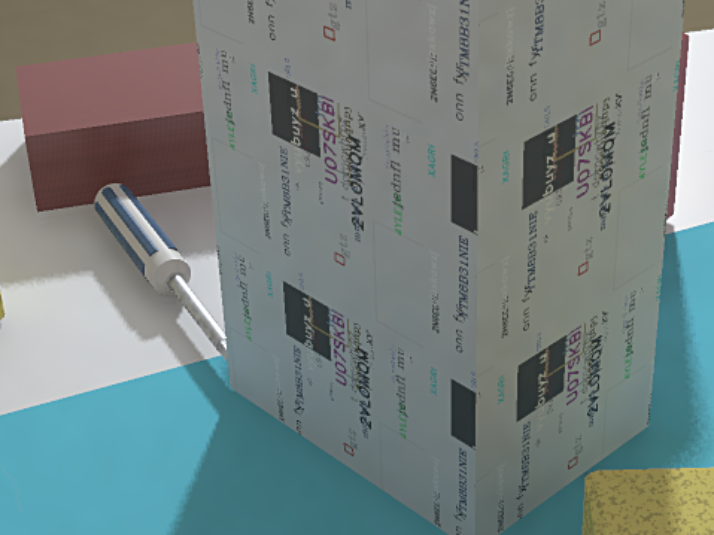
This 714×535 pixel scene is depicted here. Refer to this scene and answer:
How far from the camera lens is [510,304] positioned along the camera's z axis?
35.8cm

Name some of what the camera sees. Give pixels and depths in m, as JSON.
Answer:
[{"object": "screwdriver", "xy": [154, 255], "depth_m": 0.488}]

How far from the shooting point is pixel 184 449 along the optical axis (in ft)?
1.403

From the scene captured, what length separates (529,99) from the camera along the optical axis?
33.3 centimetres

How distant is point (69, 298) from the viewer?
0.493 m

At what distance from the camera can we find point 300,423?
428 millimetres

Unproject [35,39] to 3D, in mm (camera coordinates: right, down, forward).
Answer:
(-489, -346, 2325)

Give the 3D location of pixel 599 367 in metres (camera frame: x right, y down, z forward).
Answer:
(0.062, 0.026, 0.398)

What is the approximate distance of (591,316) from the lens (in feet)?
1.263

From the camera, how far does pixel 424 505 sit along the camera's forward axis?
39.8cm

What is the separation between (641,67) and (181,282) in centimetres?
17.9

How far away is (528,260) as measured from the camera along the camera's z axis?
0.356m
